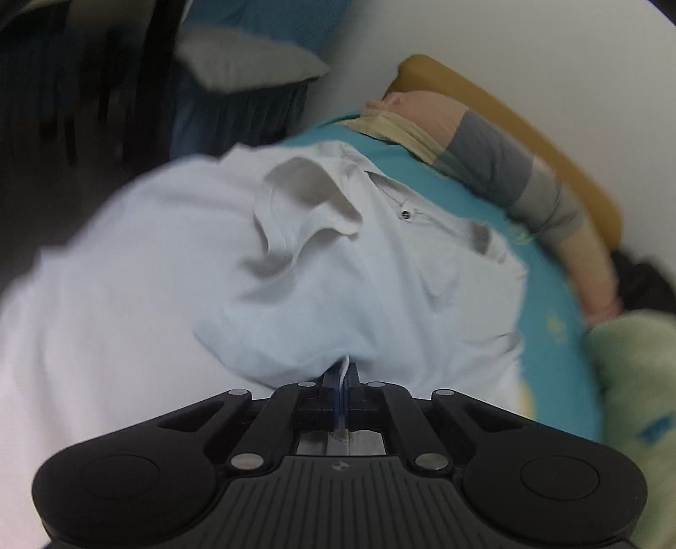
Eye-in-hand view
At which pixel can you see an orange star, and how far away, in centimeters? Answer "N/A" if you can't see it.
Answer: N/A
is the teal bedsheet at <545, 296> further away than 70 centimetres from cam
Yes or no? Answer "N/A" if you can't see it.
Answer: No
